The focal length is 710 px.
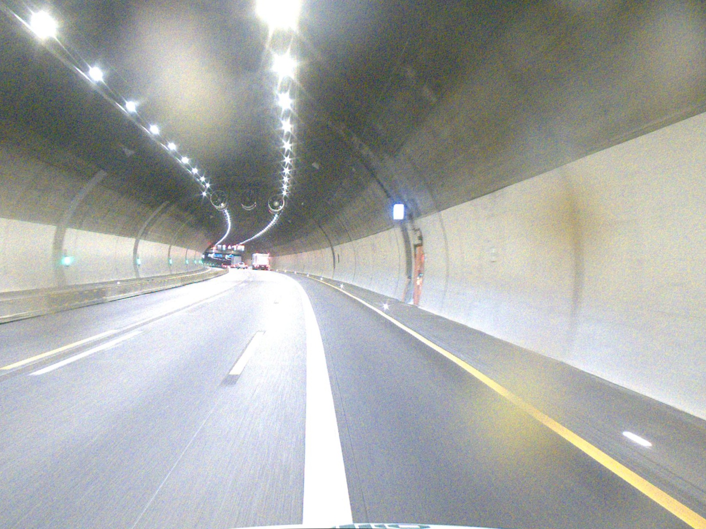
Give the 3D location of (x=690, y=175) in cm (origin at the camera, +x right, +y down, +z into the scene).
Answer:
(369, -93, 787)

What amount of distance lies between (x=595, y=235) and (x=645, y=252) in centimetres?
155

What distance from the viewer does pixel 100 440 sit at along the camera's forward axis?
6096 millimetres

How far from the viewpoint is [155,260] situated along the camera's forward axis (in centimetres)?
6598

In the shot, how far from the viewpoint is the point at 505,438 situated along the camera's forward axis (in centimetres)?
657

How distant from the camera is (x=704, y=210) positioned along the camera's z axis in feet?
25.4

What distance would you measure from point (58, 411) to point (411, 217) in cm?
1977

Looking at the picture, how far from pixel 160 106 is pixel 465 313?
707 inches

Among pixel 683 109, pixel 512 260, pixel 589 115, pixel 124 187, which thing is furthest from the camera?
pixel 124 187

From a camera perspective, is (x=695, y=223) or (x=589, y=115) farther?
(x=589, y=115)

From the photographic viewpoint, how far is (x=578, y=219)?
11.3 metres

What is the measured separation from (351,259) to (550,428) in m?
47.3

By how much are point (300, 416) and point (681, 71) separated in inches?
203

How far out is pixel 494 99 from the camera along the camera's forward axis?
12551 mm

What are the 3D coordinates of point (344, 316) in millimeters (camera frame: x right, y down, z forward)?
(-270, 1507, 21670)

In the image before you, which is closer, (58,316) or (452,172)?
(452,172)

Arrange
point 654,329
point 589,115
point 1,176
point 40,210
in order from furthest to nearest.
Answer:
point 40,210 > point 1,176 > point 589,115 > point 654,329

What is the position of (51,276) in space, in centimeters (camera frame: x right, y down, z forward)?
(-1515, 58, 3549)

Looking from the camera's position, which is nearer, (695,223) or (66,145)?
(695,223)

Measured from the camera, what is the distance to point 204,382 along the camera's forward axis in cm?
917

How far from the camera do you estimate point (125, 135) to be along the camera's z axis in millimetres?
33016

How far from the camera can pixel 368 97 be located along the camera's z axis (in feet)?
64.6

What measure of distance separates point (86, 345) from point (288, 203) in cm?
5238
